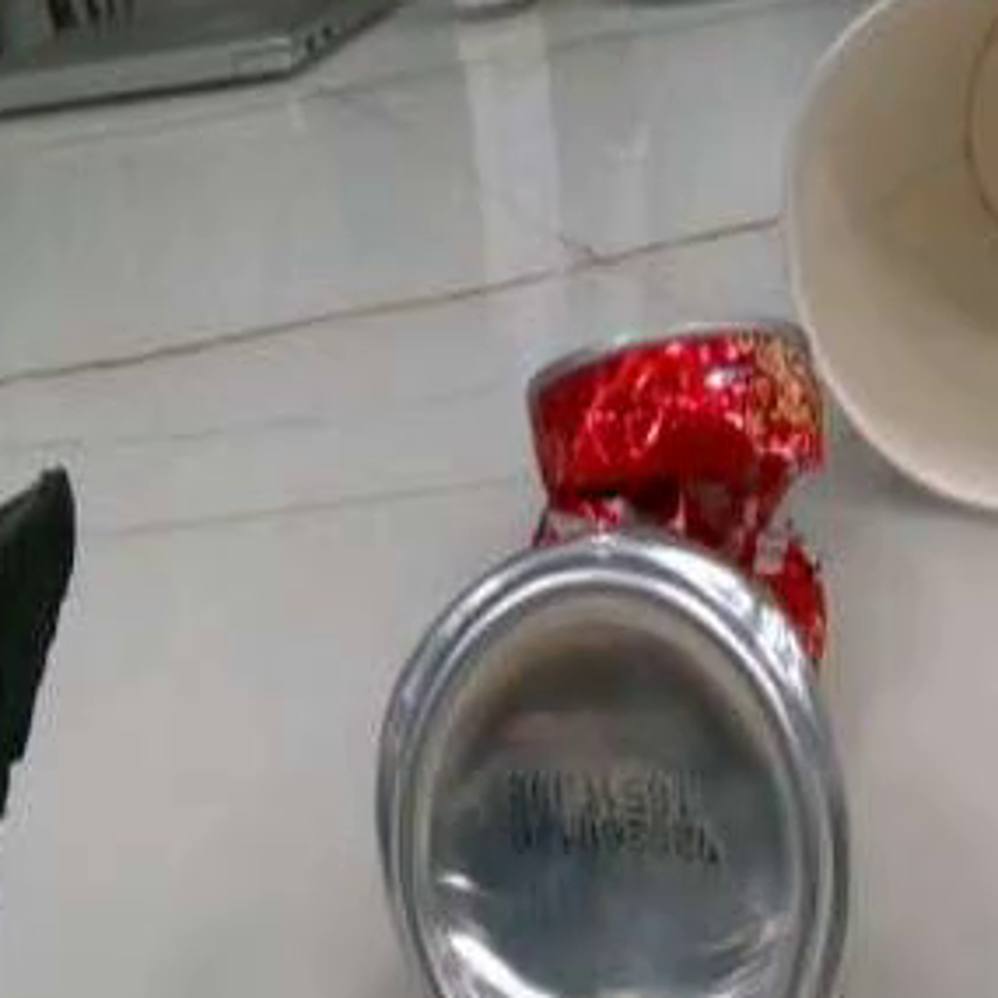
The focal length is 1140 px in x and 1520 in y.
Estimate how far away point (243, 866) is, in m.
0.196
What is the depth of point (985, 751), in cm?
18.3
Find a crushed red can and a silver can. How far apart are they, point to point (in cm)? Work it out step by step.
Crushed red can: pixel (688, 428), depth: about 19.2 cm
Silver can: pixel (611, 821), depth: about 13.7 cm
Difference across the image: about 4.3 cm
Depth difference = 19.2 - 13.7 = 5.5 cm
Straight-line distance = sqrt(difference across the image^2 + depth difference^2) = sqrt(4.3^2 + 5.5^2) = 7.0 cm
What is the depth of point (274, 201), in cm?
48.0
